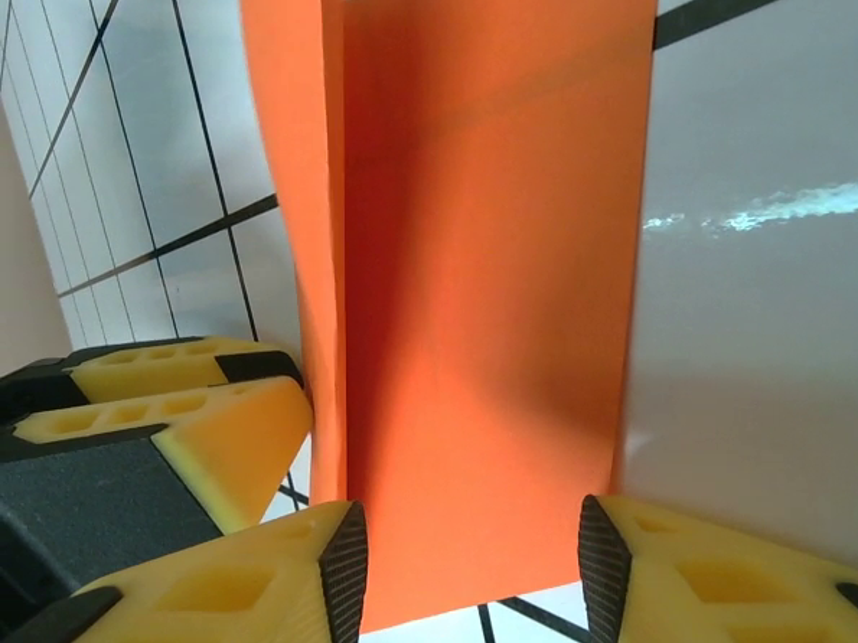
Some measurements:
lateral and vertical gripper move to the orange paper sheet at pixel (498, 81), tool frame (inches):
right 0.2, up 2.6
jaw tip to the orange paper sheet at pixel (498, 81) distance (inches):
2.9
